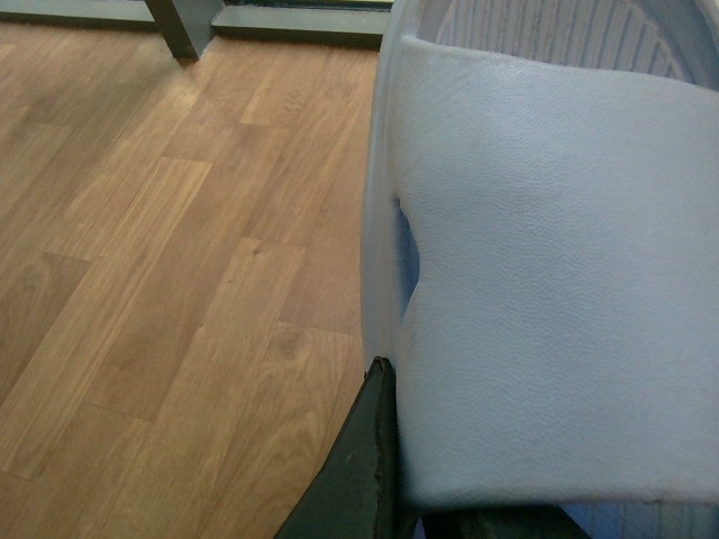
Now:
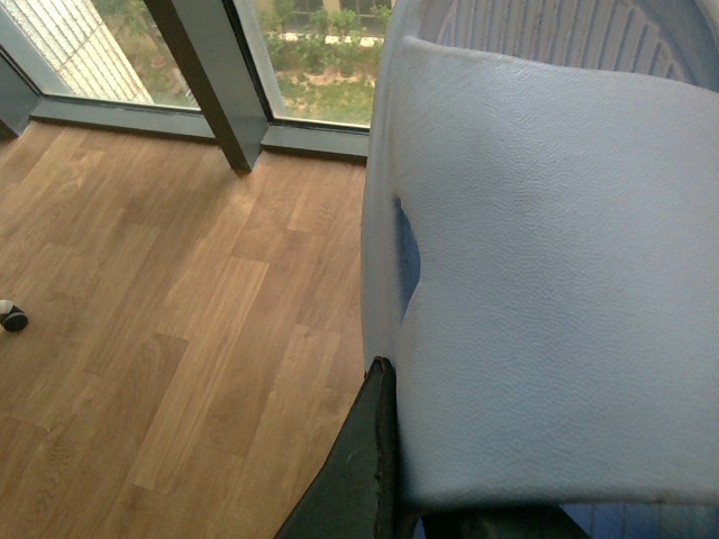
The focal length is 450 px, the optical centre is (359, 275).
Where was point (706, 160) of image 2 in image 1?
moved
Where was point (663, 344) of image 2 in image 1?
moved
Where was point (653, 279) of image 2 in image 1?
moved
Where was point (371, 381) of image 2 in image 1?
on the gripper
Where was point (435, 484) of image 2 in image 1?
on the gripper
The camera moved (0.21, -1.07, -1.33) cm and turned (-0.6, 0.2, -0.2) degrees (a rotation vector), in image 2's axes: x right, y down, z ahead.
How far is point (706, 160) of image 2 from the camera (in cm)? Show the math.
Match in image 1: it moved, so can't triangulate
Depth by eye ≈ 7.6 cm
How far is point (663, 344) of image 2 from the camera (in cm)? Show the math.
Match in image 1: it moved, so can't triangulate
Depth by eye ≈ 6.1 cm
